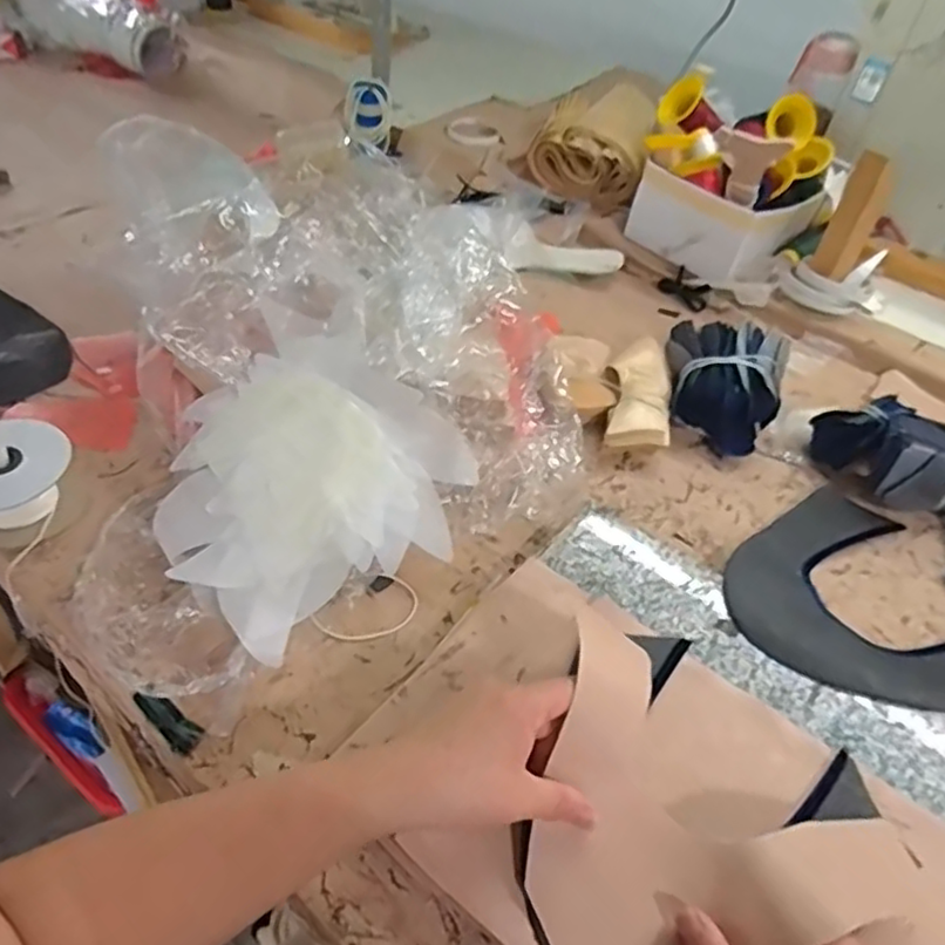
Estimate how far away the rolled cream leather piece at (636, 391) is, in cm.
69.8
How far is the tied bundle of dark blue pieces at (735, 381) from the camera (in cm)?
69.8
